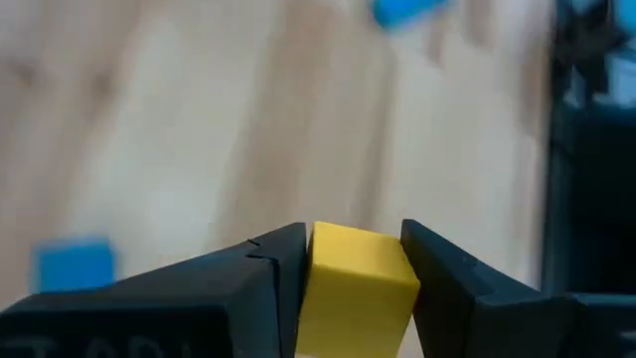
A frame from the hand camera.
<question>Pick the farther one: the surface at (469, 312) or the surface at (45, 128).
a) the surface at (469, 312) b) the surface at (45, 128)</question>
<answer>b) the surface at (45, 128)</answer>
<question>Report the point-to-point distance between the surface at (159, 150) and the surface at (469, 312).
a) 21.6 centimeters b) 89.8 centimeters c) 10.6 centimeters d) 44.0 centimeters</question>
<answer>a) 21.6 centimeters</answer>
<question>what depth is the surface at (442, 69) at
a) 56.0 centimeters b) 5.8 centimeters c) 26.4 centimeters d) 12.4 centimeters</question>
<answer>c) 26.4 centimeters</answer>
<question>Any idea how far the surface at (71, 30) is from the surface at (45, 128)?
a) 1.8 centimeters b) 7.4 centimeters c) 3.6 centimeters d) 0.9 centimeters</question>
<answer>b) 7.4 centimeters</answer>
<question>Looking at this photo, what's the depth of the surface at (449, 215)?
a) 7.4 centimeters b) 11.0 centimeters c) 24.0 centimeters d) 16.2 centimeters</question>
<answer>c) 24.0 centimeters</answer>
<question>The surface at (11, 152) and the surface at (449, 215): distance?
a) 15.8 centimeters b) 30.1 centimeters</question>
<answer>b) 30.1 centimeters</answer>
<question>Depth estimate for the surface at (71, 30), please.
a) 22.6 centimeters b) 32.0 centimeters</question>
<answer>a) 22.6 centimeters</answer>
